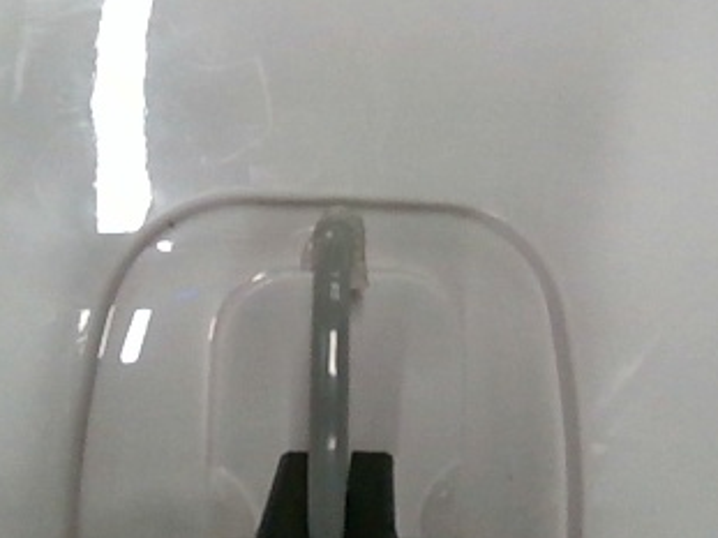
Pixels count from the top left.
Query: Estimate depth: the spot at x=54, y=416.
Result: About 0.174 meters.
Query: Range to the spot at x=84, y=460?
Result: Estimated at 0.175 meters.
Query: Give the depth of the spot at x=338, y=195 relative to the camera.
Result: The camera is 0.184 meters from the spot at x=338, y=195.
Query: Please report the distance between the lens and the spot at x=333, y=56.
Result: That's 0.182 meters.
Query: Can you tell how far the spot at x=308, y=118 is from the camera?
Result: I'd estimate 0.182 meters.
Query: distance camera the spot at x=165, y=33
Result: Maybe 0.176 meters.
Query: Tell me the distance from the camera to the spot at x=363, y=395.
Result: Close to 0.181 meters.
